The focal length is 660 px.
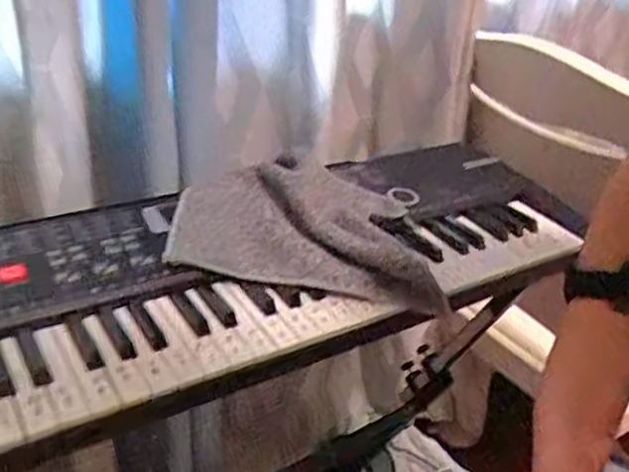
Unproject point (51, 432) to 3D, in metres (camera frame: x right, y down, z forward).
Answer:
(-0.153, 0.115, 0.384)

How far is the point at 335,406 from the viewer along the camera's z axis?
1.272m

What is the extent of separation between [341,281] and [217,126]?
1.215ft

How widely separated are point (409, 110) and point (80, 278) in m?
0.629

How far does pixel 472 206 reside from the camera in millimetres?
688

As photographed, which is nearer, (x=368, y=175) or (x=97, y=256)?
(x=97, y=256)

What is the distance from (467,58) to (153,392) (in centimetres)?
65.1

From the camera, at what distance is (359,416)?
132.0 centimetres

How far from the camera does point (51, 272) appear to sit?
48.2cm

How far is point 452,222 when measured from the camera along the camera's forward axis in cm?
66.5

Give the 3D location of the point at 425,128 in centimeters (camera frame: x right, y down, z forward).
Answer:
(15.8, -15.4, 94.3)

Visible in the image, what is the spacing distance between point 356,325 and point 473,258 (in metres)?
0.172

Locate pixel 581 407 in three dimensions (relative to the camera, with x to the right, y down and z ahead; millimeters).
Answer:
(183, 117, 450)

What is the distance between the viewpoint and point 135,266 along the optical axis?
50.8cm

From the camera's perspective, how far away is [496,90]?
3.066 ft

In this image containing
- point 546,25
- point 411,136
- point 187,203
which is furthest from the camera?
point 546,25

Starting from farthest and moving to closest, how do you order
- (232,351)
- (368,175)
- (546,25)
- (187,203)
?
(546,25) > (368,175) > (187,203) > (232,351)

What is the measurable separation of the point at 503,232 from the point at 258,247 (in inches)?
10.67

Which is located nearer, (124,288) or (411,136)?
(124,288)

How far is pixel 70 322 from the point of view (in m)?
0.464

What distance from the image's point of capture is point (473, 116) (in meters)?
0.929

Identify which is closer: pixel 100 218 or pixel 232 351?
pixel 232 351

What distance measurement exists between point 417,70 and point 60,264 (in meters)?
0.634
